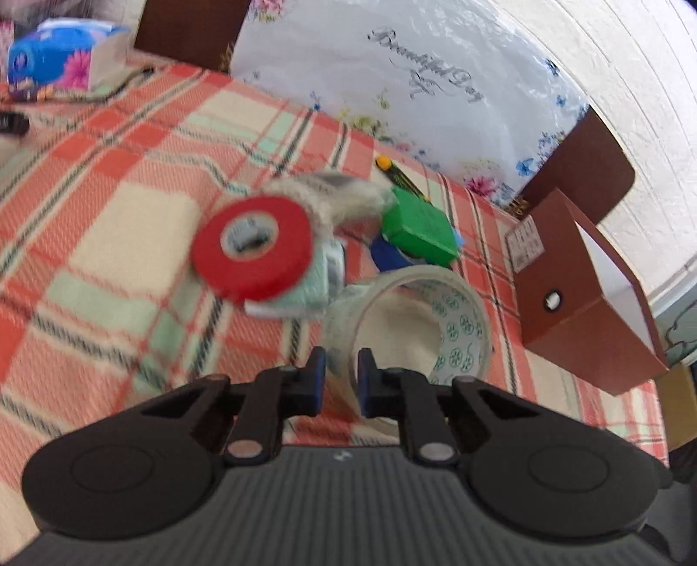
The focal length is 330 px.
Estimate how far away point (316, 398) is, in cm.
8.7
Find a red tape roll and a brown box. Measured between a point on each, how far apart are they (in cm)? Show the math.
Red tape roll: at (252, 250), depth: about 17.5 cm
Brown box: at (601, 335), depth: about 24.6 cm
Gap in the image plane: about 32.1 cm
Depth gap = 24.6 - 17.5 = 7.1 cm
Straight-line distance = sqrt(gap in the image plane^2 + depth gap^2) = sqrt(32.1^2 + 7.1^2) = 32.9 cm
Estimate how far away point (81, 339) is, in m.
0.123
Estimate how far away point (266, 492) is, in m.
0.050
